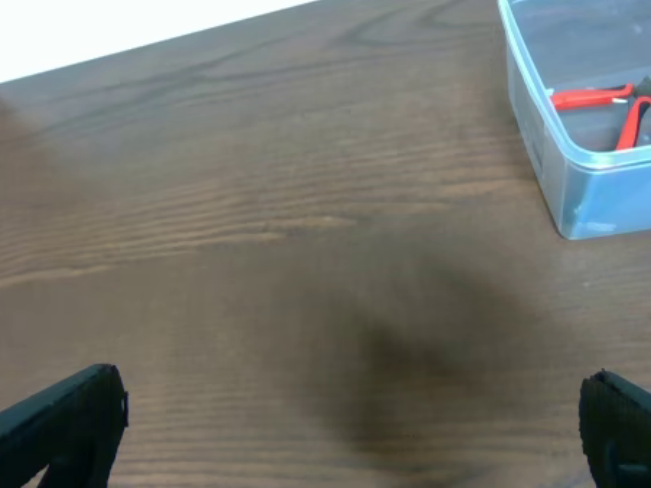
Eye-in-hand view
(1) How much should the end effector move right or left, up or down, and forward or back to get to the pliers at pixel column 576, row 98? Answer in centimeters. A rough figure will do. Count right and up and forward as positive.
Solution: [17, 0, 30]
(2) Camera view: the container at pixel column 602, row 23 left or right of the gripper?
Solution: right
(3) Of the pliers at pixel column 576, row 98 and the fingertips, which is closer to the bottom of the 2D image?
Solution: The fingertips.
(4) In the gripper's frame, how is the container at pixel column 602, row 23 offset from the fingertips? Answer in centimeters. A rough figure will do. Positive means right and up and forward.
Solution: [20, 6, 35]
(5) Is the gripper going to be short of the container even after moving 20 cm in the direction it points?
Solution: Yes.
